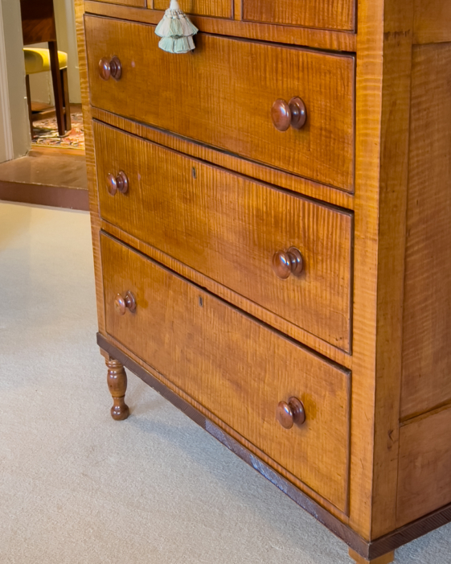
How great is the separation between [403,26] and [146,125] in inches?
29.0

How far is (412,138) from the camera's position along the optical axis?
46.8 inches

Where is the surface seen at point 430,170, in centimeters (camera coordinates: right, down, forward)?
(30, -16, 122)

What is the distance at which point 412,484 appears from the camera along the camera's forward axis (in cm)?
141

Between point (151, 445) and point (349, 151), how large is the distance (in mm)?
1114

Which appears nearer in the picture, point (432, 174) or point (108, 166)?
point (432, 174)

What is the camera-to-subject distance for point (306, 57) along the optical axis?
125cm

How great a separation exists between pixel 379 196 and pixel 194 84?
509mm

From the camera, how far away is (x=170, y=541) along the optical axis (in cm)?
175

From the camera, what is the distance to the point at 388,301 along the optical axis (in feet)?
4.11

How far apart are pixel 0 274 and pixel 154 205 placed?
154 cm

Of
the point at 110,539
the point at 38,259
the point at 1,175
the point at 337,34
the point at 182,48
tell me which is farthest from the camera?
the point at 1,175

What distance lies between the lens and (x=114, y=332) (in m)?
2.11

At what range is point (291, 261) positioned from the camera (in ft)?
4.54

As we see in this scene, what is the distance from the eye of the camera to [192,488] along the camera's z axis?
1.92m

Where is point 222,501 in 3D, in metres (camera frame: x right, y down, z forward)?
(-0.01, 0.48, 1.87)

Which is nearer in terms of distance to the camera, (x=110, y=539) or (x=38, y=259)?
(x=110, y=539)

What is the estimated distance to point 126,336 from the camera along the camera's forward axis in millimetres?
2045

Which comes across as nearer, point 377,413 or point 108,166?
point 377,413

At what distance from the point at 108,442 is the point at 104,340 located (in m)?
0.25

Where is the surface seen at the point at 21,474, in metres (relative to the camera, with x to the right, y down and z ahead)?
(-0.47, 0.44, 1.99)

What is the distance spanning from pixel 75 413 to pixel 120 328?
32 centimetres

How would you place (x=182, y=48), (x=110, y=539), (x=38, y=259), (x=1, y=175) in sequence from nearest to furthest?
(x=182, y=48), (x=110, y=539), (x=38, y=259), (x=1, y=175)
